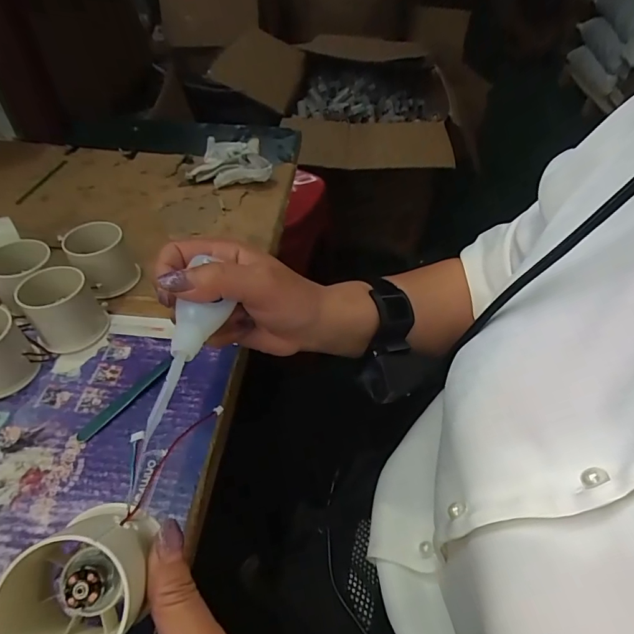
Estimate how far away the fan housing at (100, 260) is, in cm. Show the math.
Opposite edges: (84, 223), (119, 296)
Real size ≈ 7.7 cm
Size in pixels = sqrt((119 - 84)^2 + (296 - 223)^2) = 81 px
Focal length ≈ 430 px
Depth = focal length * real size / size in pixels = 430 * 7.7 / 81 = 40.9 cm
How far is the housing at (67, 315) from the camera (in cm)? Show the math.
Opposite edges: (38, 271), (88, 347)
Real size ≈ 7.6 cm
Size in pixels = sqrt((88 - 38)^2 + (347 - 271)^2) = 91 px
Depth = focal length * real size / size in pixels = 430 * 7.6 / 91 = 35.9 cm
